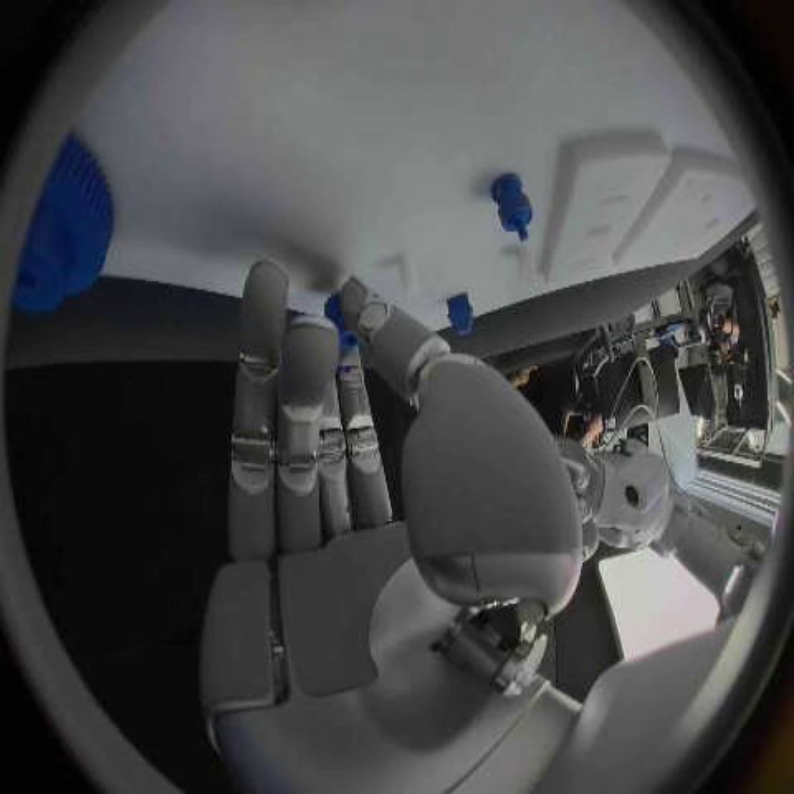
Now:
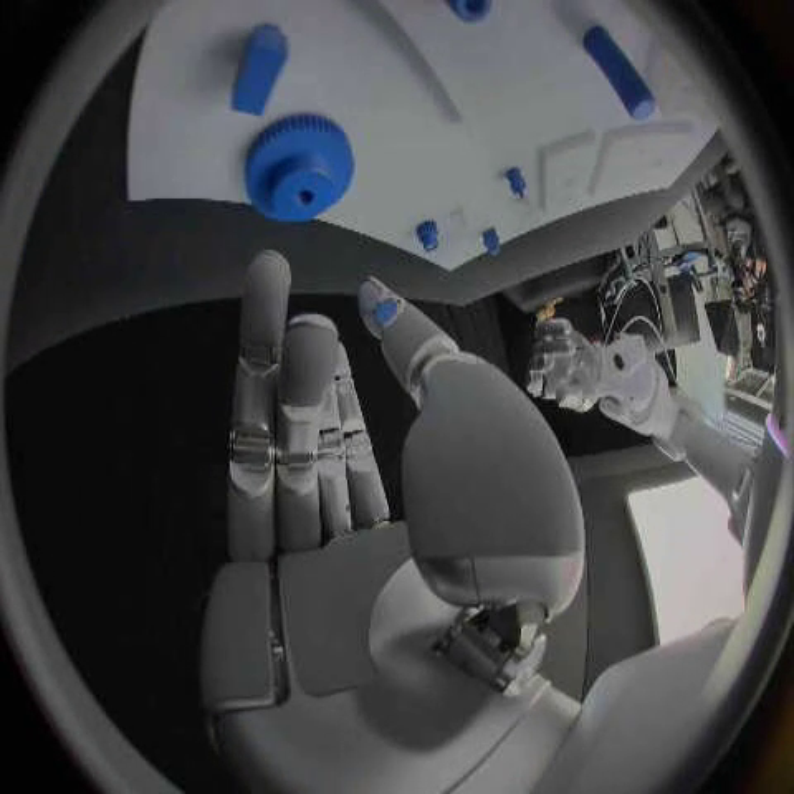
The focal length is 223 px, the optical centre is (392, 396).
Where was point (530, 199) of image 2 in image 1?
[529, 251]
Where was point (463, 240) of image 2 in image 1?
[417, 309]
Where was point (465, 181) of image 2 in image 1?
[398, 187]
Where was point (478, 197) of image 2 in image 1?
[435, 234]
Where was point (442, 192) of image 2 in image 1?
[347, 214]
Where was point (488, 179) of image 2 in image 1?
[454, 191]
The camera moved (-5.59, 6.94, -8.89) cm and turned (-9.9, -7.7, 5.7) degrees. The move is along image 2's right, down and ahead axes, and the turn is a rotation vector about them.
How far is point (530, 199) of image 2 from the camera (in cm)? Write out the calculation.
Match in image 1: (529, 251)
Lens distortion: too large to triangulate
Estimated depth ≈ 17.8 cm
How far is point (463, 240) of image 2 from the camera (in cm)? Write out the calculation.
Match in image 1: (417, 309)
Lens distortion: too large to triangulate
Estimated depth ≈ 25.4 cm
